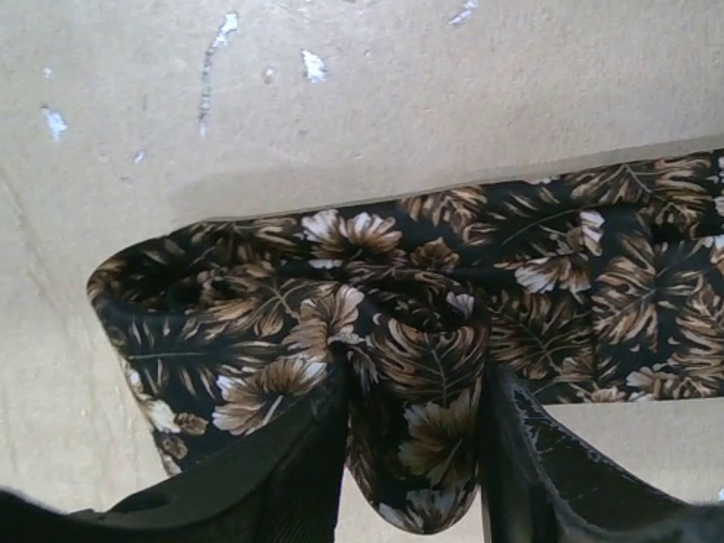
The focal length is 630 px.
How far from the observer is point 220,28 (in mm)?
151

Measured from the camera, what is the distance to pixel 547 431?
100mm

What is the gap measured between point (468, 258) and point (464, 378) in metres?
0.033

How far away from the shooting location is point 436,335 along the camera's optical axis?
127mm

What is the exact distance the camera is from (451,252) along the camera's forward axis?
150mm

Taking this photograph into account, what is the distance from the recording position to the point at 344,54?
14.6 cm

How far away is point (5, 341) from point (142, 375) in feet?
0.276

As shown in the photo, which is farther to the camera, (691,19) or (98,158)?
(98,158)

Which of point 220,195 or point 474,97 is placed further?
point 220,195

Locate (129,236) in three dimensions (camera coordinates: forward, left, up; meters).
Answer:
(0.181, 0.062, 0.010)

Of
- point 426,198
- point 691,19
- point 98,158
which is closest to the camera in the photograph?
point 691,19

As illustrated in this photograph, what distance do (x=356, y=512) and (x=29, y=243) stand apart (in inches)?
4.96

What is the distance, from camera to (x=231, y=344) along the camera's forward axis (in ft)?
0.460

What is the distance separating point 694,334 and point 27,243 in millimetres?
180

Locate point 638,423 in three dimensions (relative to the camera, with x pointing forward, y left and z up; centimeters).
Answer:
(16.7, -7.8, -4.3)

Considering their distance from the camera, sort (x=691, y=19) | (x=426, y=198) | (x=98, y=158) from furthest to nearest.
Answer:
(x=98, y=158)
(x=426, y=198)
(x=691, y=19)

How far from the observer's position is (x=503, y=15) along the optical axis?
5.24 inches

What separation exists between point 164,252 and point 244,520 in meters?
0.098

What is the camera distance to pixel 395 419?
131mm

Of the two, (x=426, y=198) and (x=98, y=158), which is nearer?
(x=426, y=198)

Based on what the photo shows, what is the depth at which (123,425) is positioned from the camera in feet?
0.699

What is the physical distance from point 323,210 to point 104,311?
5.4 cm

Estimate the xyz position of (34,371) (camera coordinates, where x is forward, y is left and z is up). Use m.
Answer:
(0.212, 0.101, -0.031)
